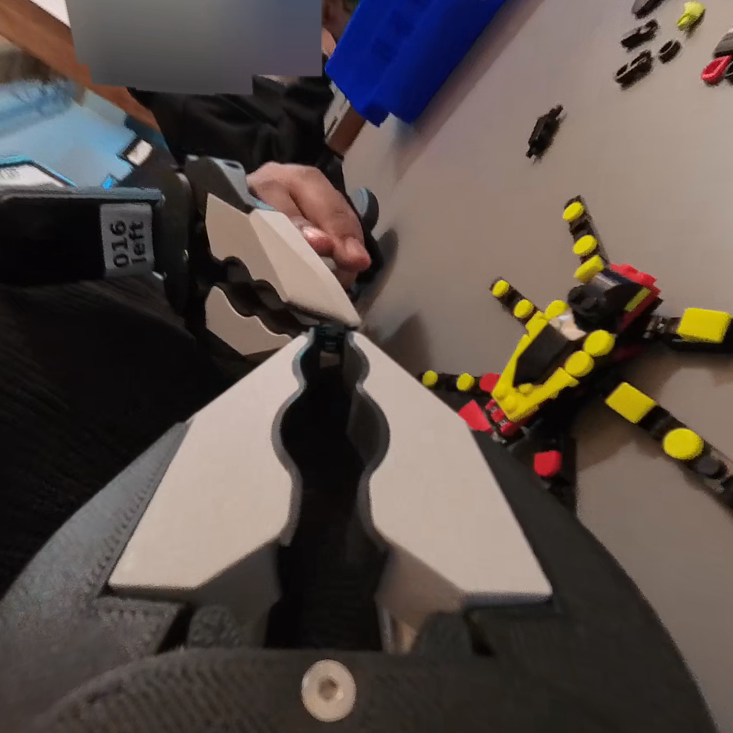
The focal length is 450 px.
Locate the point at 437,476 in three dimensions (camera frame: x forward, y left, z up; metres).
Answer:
(0.083, -0.012, -0.020)

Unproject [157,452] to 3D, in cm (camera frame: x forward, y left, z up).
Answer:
(8.4, 4.1, -1.7)

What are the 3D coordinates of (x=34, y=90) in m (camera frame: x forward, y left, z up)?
(4.600, 3.538, 2.906)

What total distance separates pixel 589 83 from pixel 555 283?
0.403 ft

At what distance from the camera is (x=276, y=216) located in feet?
0.58

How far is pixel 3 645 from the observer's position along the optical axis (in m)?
0.05

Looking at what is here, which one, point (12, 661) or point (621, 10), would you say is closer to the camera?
point (12, 661)

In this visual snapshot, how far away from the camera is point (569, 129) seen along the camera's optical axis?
24.3cm

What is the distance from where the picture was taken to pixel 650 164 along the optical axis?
0.613ft

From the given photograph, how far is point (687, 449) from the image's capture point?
0.12m

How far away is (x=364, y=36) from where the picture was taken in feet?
1.37

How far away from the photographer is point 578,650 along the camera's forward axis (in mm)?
59

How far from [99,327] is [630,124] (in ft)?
0.90

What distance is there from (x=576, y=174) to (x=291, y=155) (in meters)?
0.86

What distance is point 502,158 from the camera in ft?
0.94

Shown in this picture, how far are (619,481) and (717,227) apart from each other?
85 millimetres

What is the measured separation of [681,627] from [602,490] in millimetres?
39

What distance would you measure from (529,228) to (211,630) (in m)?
0.23

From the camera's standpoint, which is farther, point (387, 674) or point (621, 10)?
point (621, 10)

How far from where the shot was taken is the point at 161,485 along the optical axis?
77 mm
